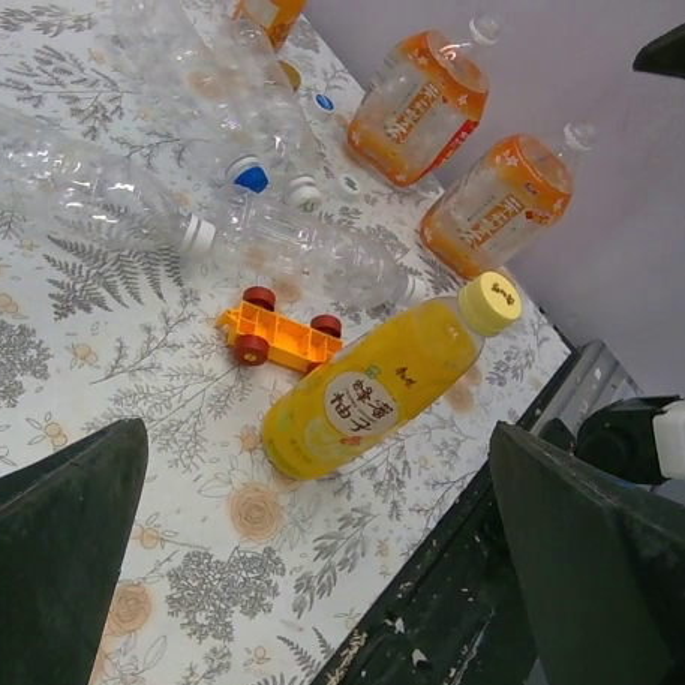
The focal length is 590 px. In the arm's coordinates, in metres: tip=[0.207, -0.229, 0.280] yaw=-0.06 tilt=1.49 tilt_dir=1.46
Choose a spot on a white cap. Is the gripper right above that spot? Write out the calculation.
White cap: at (300, 194)
Going straight down, the gripper lands at: (82, 613)
Gap right in the image: about 0.096 m
Gap up in the image: about 0.359 m
Image right, in the arm's axes = (cos(yaw), sin(yaw)) = (cos(-0.06), sin(-0.06)) = (0.998, -0.060)
Image up, in the arm's axes = (-sin(yaw), cos(yaw)) = (0.060, 0.998)
Move = gap right * image right + gap up * image up = 0.096 * (0.998, -0.060) + 0.359 * (0.060, 0.998) = (0.117, 0.353) m
Target = tip + move = (0.207, -0.229) + (0.117, 0.353) = (0.324, 0.124) m
Length of the move = sqrt(0.117^2 + 0.353^2) = 0.372 m
Lined up (within 0.02 m)? 0.372 >= 0.02, so no
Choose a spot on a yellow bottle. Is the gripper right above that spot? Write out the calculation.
Yellow bottle: at (400, 367)
Going straight down, the gripper lands at: (82, 613)
Gap right in the image: about 0.112 m
Gap up in the image: about 0.117 m
Image right, in the arm's axes = (cos(yaw), sin(yaw)) = (cos(-0.06), sin(-0.06)) = (0.998, -0.060)
Image up, in the arm's axes = (-sin(yaw), cos(yaw)) = (0.060, 0.998)
Move = gap right * image right + gap up * image up = 0.112 * (0.998, -0.060) + 0.117 * (0.060, 0.998) = (0.119, 0.110) m
Target = tip + move = (0.207, -0.229) + (0.119, 0.110) = (0.326, -0.119) m
Length of the move = sqrt(0.119^2 + 0.110^2) = 0.162 m
Lined up (within 0.02 m)? 0.162 >= 0.02, so no
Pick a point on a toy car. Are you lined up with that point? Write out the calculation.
Toy car: at (261, 336)
Going straight down, the gripper lands at: (82, 613)
Gap right in the image: about 0.086 m
Gap up in the image: about 0.217 m
Image right, in the arm's axes = (cos(yaw), sin(yaw)) = (cos(-0.06), sin(-0.06)) = (0.998, -0.060)
Image up, in the arm's axes = (-sin(yaw), cos(yaw)) = (0.060, 0.998)
Move = gap right * image right + gap up * image up = 0.086 * (0.998, -0.060) + 0.217 * (0.060, 0.998) = (0.099, 0.211) m
Target = tip + move = (0.207, -0.229) + (0.099, 0.211) = (0.306, -0.018) m
Length of the move = sqrt(0.099^2 + 0.211^2) = 0.233 m
Lined up (within 0.02 m)? 0.233 >= 0.02, so no
